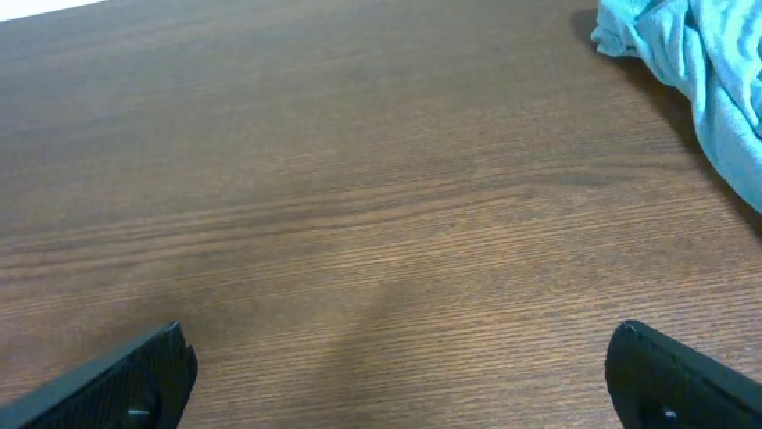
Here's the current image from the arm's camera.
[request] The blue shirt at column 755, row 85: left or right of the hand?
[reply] Right.
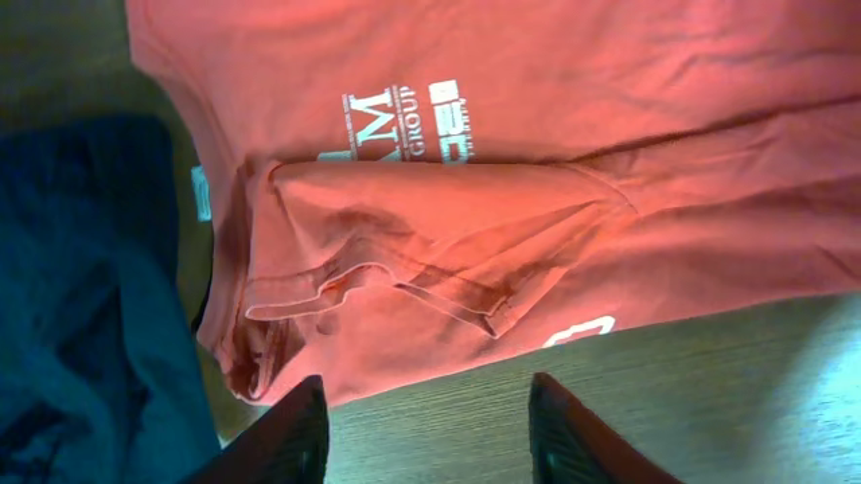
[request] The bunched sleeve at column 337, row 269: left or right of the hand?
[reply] Left.
